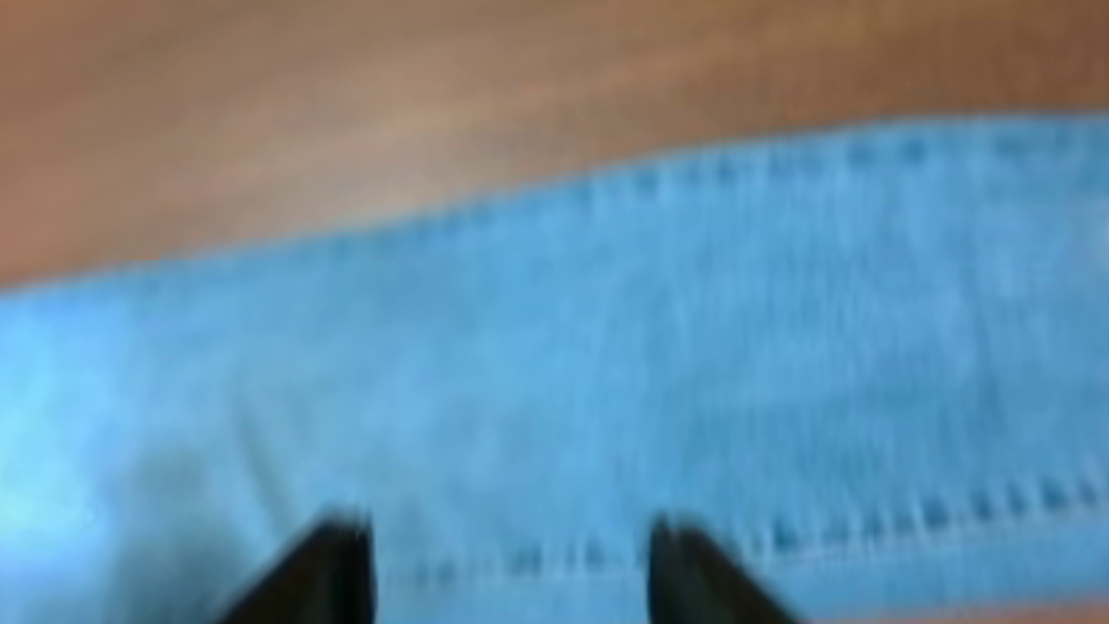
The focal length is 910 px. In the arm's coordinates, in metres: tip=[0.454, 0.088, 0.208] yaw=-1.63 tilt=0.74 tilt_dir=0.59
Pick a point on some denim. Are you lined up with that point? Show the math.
Denim: at (883, 342)
Going straight down, the gripper lands at: (855, 417)
Offset right in the image ≈ 0.010 m
Offset up in the image ≈ 0.025 m
Image right, in the arm's axes = (cos(yaw), sin(yaw)) = (cos(-1.63), sin(-1.63)) = (-0.059, -0.998)
Image up, in the arm's axes = (-sin(yaw), cos(yaw)) = (0.998, -0.059)
Move = offset right × image right + offset up × image up = 0.010 × (-0.059, -0.998) + 0.025 × (0.998, -0.059) = (0.024, -0.011) m
New position = tip + move = (0.454, 0.088) + (0.024, -0.011) = (0.478, 0.077) m
Length of the move = √(0.024² + (-0.011)²) = 0.026 m
Lined up (within 0.02 m)? 0.026 ≥ 0.02, so no
